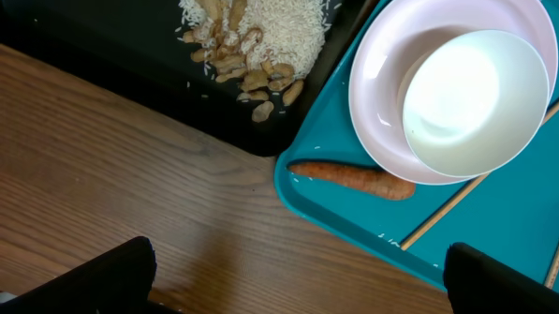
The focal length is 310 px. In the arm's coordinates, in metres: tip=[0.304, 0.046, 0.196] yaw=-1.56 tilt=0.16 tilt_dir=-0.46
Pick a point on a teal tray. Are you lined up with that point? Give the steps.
Teal tray: pixel (507, 220)
Going straight down, the gripper lands at: (284, 116)
Offset right in the picture ≈ 0.250 m
Offset up in the picture ≈ -0.123 m
Picture right, in the arm's axes = (cos(yaw), sin(yaw)) = (cos(-1.56), sin(-1.56)) = (0.011, -1.000)
Picture up, in the arm's axes = (-sin(yaw), cos(yaw)) = (1.000, 0.011)
Move = offset right × picture right + offset up × picture up = 0.250 × (0.011, -1.000) + (-0.123) × (1.000, 0.011) = (-0.120, -0.251) m
Goal = tip + move = (0.304, 0.046) + (-0.120, -0.251) = (0.184, -0.205) m
Length of the move = √((-0.120)² + (-0.251)²) = 0.278 m
Lined up (within 0.02 m)? 0.278 ≥ 0.02, so no
